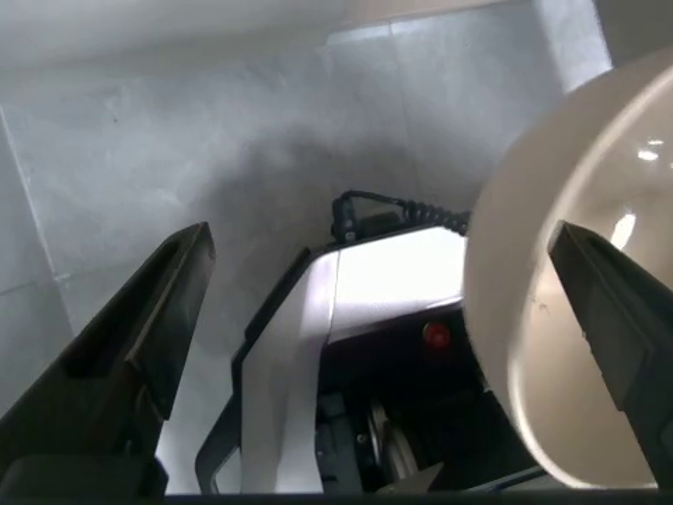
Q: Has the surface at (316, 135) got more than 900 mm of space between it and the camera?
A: No.
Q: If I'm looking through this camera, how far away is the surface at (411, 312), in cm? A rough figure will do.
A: Close to 49 cm.
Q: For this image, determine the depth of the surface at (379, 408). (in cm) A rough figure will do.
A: About 50 cm.
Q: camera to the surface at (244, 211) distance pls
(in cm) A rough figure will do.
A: The camera is 67 cm from the surface at (244, 211).
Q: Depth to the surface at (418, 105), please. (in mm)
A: The depth is 673 mm.
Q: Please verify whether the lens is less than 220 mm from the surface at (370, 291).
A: No.
